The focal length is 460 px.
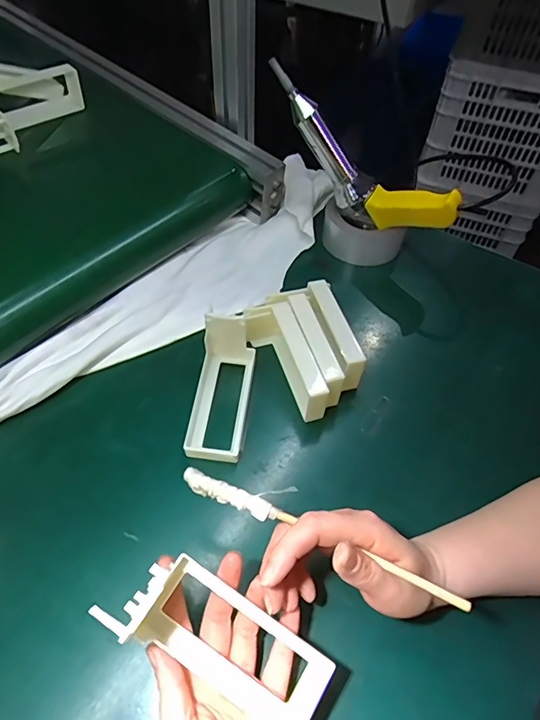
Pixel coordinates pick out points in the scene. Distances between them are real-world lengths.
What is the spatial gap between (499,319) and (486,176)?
769 mm

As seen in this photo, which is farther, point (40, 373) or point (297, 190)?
point (297, 190)

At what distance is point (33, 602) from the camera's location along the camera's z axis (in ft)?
1.174

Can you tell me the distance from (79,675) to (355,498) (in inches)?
9.97

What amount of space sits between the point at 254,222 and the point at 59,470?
1.340 ft

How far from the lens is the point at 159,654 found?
0.273 metres

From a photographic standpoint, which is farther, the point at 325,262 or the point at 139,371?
the point at 325,262

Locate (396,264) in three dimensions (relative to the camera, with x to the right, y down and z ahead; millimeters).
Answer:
(167, -127, 612)

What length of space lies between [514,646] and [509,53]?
112.0 cm

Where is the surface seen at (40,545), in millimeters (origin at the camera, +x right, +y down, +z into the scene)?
(-196, 159, 385)

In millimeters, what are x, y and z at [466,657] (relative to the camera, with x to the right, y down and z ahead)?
(148, 225, 345)

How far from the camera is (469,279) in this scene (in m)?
0.600

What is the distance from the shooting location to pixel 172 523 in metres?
0.393

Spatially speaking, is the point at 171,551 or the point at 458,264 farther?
the point at 458,264

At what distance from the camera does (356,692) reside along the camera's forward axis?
32.7 cm

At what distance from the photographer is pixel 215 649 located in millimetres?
301

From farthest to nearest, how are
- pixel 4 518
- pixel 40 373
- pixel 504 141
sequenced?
pixel 504 141, pixel 40 373, pixel 4 518

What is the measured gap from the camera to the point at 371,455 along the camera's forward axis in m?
0.441

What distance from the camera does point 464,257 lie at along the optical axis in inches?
24.10

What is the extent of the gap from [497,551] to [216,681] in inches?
8.70

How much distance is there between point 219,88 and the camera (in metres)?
0.608

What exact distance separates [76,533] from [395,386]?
0.344 metres

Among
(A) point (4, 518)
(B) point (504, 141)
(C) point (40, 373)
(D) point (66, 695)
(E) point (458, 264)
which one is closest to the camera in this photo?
(D) point (66, 695)
